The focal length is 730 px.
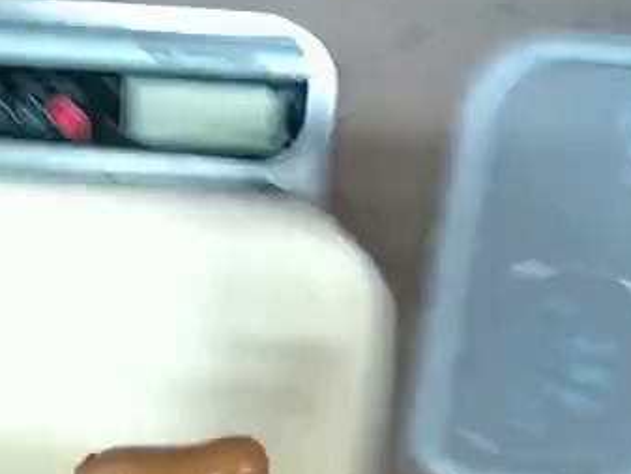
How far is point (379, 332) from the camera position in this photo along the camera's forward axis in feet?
0.691

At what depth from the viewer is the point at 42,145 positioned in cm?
27.4

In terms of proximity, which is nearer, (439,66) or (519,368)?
(439,66)

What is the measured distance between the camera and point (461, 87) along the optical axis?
0.929ft

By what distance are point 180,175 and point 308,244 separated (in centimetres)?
7.9

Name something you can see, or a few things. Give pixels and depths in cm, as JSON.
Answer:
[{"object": "small display", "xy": [126, 105], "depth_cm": 27.1}]

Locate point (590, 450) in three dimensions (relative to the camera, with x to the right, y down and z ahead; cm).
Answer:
(12.1, 9.4, 31.6)

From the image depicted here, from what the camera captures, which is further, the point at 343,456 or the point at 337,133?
the point at 337,133

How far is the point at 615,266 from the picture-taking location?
0.297 meters

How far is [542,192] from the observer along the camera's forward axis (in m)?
0.291

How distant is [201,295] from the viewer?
270mm

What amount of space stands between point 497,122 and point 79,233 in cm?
16.2

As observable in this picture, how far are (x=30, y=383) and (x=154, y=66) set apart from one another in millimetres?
131

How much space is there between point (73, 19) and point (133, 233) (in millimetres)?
82

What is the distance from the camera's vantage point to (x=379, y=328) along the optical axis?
211 mm

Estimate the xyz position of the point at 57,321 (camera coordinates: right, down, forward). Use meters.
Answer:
(-0.099, 0.032, 0.271)

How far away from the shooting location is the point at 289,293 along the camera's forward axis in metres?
0.264

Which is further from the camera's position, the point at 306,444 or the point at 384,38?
the point at 384,38
